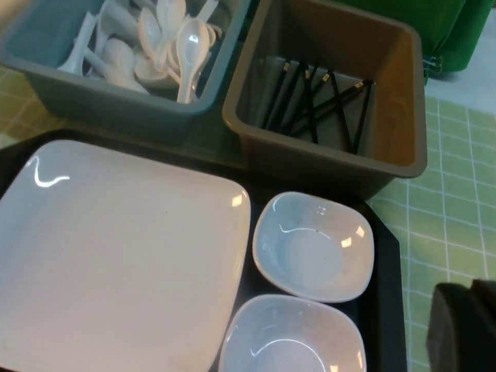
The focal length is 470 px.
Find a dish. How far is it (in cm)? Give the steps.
Location: (312, 249)
Opposite edges: (254, 231), (372, 265)
Size in the image = √((372 − 254)² + (265 − 231)²) = 123 px
Physical size ≈ 12.5 cm
Distance from the camera = focal length × physical size / size in the image = 470 × 12.5 / 123 = 47.8 cm
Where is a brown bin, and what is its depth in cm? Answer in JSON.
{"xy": [360, 44], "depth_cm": 67.7}
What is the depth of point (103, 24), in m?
0.610
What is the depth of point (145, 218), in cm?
49.4
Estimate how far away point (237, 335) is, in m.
0.414
